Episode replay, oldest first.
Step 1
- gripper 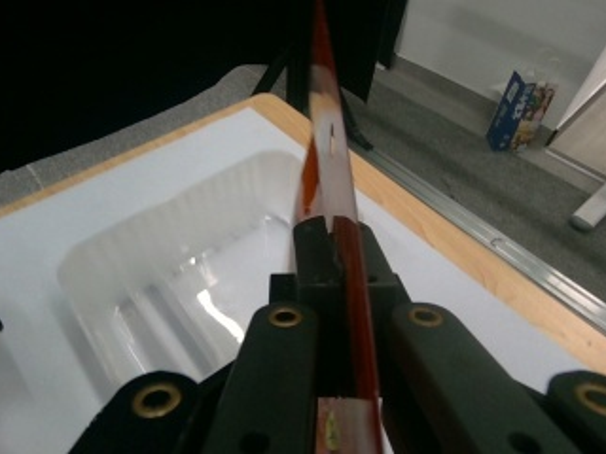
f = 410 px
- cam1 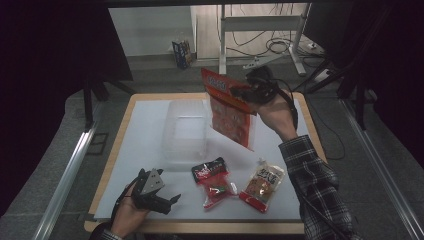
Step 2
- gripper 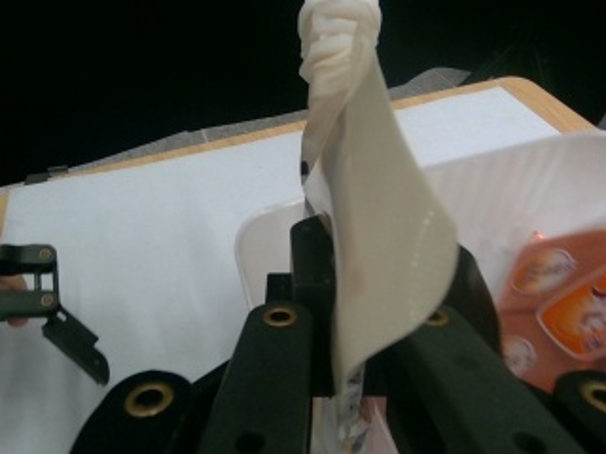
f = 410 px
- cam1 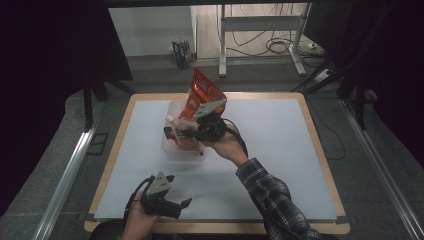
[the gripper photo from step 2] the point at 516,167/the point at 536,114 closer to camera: The point at 516,167
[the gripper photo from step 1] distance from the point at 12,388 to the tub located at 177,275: 0.168 m
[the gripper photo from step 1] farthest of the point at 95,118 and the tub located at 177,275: The point at 95,118
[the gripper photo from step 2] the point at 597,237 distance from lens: 0.231 m
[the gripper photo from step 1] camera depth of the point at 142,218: 0.357 m
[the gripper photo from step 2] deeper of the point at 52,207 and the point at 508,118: The point at 508,118
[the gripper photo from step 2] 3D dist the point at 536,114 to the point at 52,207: 0.482 m
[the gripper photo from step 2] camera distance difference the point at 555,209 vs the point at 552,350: 0.090 m
